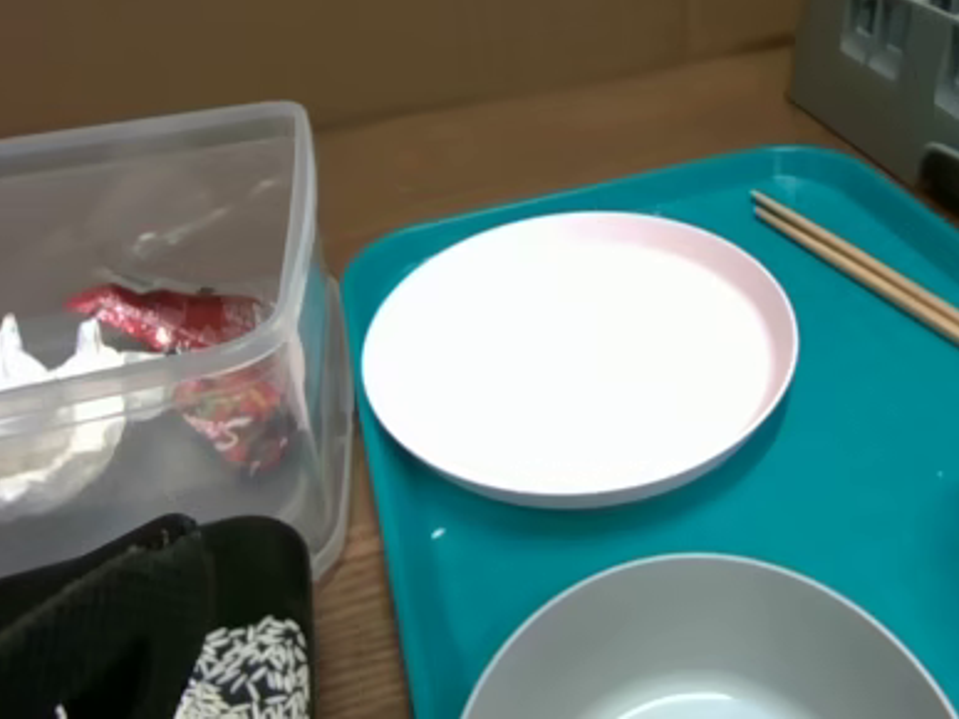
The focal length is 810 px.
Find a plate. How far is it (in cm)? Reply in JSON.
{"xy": [578, 368], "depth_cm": 35.6}
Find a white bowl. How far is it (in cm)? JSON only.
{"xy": [692, 635], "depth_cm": 23.0}
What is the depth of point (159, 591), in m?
0.08
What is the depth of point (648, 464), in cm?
30.9
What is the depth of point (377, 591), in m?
0.28
